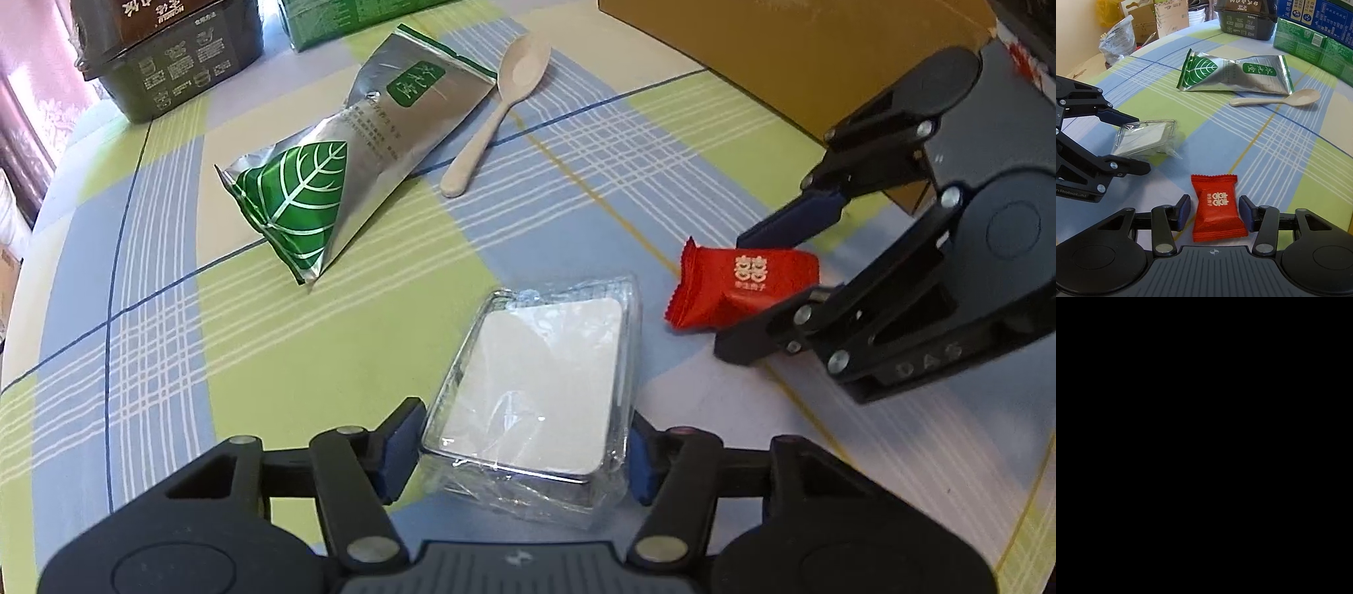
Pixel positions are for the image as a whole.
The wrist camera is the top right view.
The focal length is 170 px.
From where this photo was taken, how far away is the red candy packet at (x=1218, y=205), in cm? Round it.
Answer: 13 centimeters
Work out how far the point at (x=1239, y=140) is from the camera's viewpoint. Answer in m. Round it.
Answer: 0.21 meters
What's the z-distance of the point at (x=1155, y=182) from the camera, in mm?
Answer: 183 millimeters
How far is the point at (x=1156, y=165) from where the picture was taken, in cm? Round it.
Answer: 20 centimeters
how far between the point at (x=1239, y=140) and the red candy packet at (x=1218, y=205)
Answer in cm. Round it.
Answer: 11 centimeters
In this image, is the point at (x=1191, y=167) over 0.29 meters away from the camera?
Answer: no
